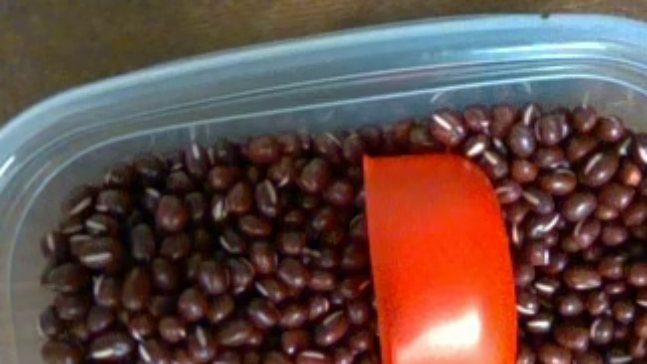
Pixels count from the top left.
distance camera to the point at (290,17):
19.6 centimetres
the point at (258,139) depth from viewpoint:
14.5 centimetres
the point at (123,258) z distance from camera:
14.1 centimetres
the point at (139,362) z distance from camera:
13.8 centimetres
range to the point at (73,298):
14.1 centimetres
